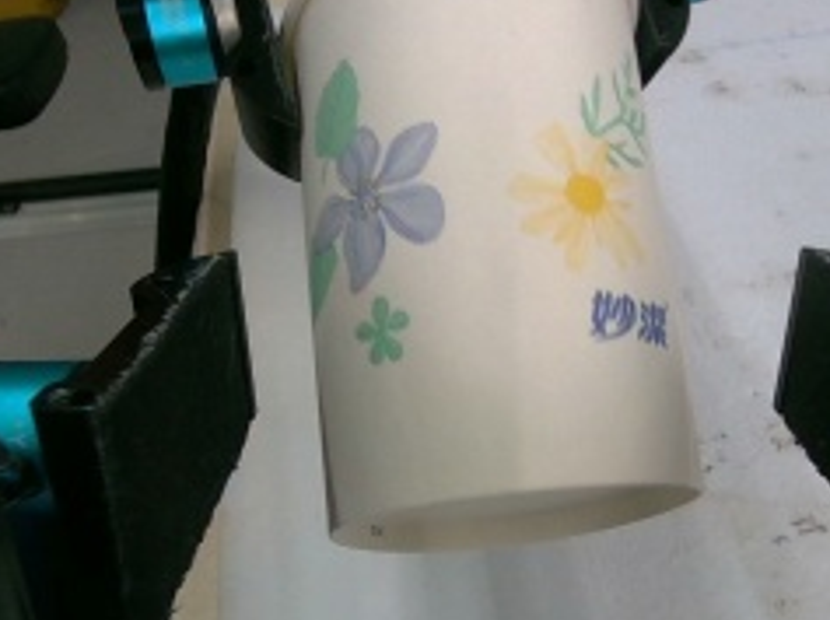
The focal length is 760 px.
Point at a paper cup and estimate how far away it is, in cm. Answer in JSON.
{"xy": [499, 306], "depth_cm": 9.2}
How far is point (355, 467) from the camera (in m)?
0.10
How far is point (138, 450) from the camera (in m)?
0.08
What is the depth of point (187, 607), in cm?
20.4
